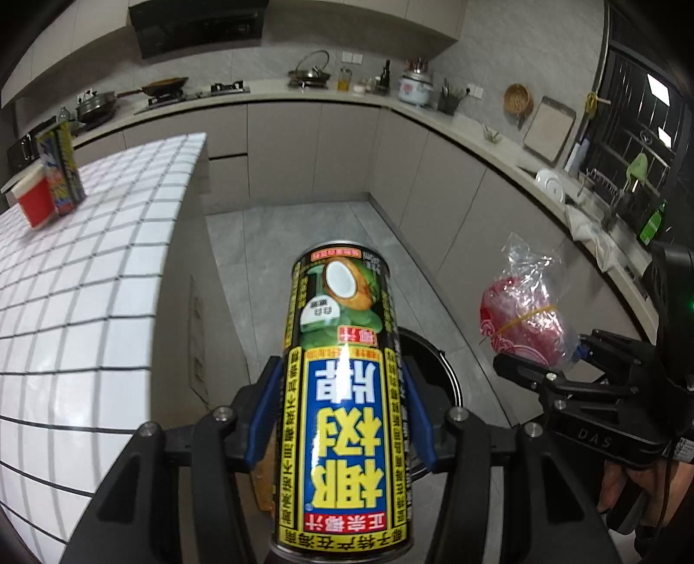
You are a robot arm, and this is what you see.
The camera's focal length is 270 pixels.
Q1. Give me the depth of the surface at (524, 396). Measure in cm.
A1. 86.0 cm.

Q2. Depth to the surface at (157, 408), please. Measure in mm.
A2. 121 mm.

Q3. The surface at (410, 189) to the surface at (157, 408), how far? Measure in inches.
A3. 60.3 in.

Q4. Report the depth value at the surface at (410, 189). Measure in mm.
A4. 1394 mm.

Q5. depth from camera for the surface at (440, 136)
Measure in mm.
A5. 1043 mm.

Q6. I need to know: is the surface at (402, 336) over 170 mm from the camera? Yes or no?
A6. Yes.

